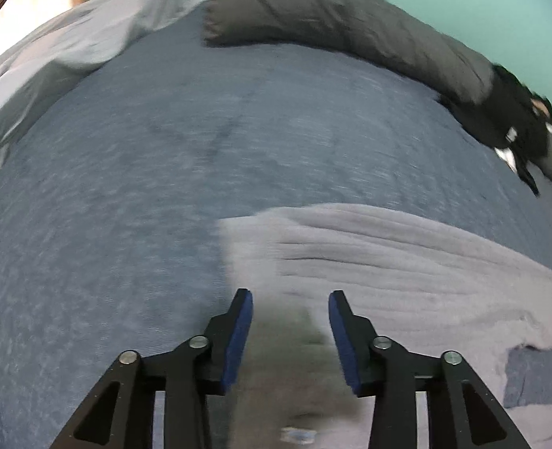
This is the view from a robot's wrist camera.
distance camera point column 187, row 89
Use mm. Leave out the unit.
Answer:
344
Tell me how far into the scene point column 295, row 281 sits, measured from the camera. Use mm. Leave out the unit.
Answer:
199
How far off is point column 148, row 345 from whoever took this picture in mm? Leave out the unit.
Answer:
158
